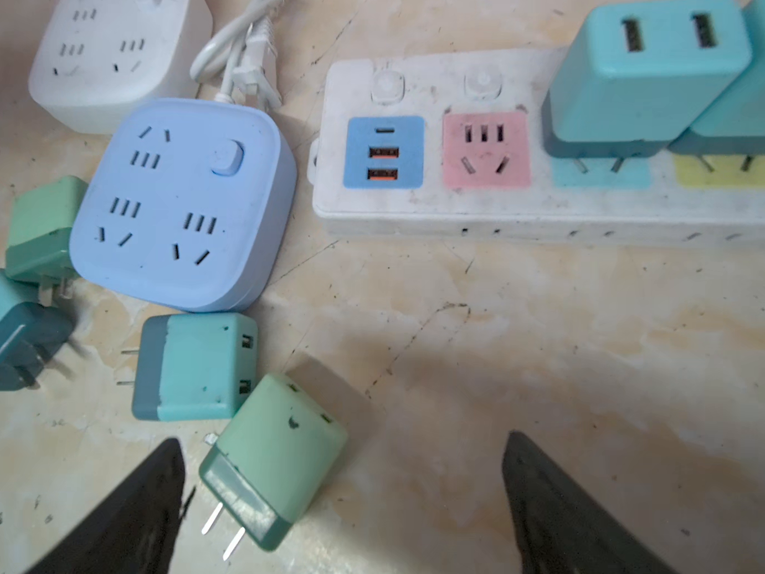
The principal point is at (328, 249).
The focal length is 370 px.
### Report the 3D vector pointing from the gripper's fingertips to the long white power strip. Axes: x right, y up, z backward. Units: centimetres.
(6.2, 7.4, -5.6)

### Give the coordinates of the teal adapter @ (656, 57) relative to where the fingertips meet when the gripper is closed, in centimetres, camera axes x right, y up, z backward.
(9.0, 10.1, -1.0)

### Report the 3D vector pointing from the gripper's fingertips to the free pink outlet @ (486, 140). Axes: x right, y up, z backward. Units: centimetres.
(6.4, 9.4, -6.5)

